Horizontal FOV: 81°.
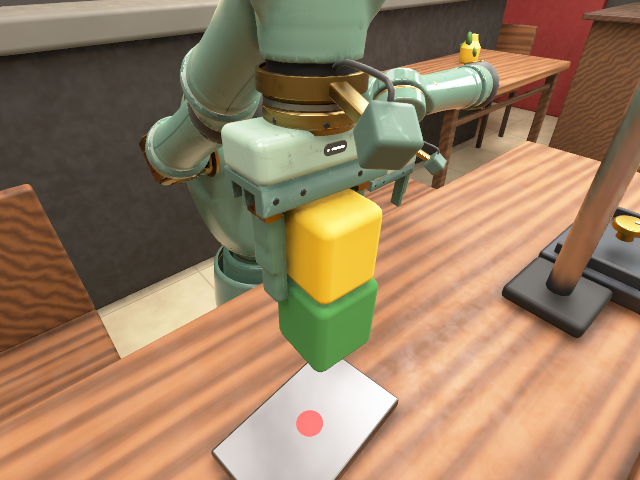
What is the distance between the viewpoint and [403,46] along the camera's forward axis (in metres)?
2.279

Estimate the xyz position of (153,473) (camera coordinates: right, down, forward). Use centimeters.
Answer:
(-20.8, 29.2, 47.2)

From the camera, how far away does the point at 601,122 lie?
275.4 cm

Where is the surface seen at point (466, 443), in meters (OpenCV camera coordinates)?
(0.192, 0.267, 0.496)

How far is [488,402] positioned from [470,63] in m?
0.614

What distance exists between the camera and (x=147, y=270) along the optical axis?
5.991ft

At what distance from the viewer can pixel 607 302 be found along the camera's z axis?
2.185 ft

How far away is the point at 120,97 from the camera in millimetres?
1422

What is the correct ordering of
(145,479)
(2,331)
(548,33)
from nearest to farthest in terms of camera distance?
(145,479), (2,331), (548,33)

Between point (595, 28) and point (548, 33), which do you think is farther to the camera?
point (548, 33)

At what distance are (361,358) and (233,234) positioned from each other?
1.535 feet

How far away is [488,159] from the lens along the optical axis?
3018 mm

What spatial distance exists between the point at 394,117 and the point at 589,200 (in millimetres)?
552

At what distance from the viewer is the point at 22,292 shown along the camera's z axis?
98.9 cm

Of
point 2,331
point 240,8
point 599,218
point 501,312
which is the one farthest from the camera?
point 2,331

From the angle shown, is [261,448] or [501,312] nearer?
[261,448]

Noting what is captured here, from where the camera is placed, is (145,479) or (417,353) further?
(417,353)

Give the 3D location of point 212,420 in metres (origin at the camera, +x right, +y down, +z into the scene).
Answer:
(-0.150, 0.251, 0.526)

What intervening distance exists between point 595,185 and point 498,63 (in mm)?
2209

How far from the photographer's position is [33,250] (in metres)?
0.961

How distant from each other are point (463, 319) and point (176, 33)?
1.395 meters

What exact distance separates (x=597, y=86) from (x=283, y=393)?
10.611ft

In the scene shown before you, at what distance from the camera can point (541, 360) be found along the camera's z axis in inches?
23.46
